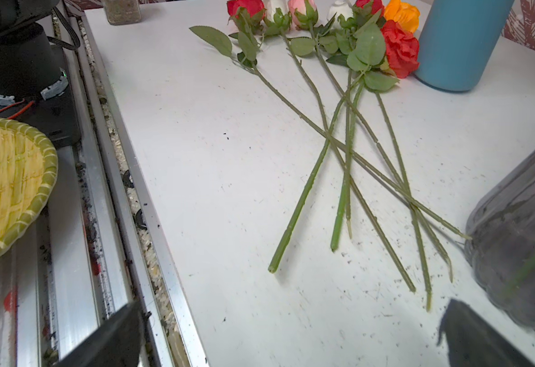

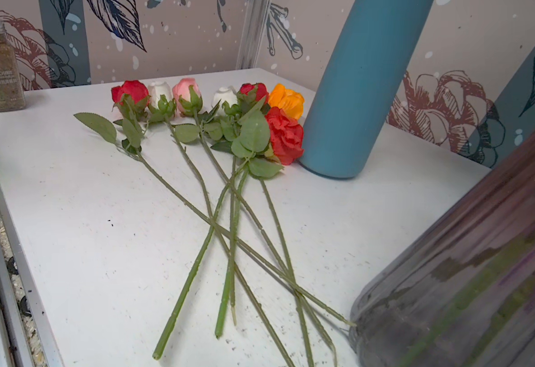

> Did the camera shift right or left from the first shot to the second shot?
right
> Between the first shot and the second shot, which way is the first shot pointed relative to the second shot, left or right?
left
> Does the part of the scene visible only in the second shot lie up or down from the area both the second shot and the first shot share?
up
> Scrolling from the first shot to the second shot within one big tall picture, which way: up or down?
up
